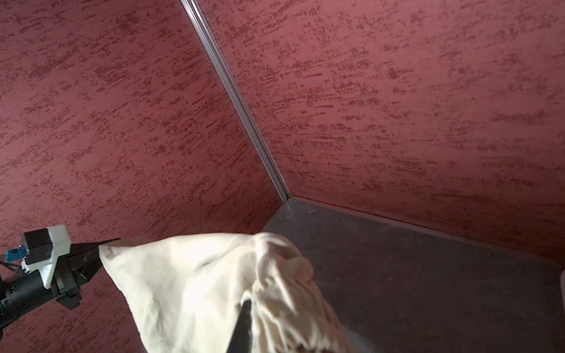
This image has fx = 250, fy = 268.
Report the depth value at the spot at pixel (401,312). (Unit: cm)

The camera is 60.7 cm from the spot at pixel (401,312).

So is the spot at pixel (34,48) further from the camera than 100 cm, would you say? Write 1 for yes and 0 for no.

0

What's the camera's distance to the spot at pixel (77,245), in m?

Depth: 0.369 m.

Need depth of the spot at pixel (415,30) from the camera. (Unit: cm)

That's 46.8 cm.

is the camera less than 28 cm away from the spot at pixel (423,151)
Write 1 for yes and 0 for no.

0

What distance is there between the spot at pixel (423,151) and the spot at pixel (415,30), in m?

roughly 0.254 m

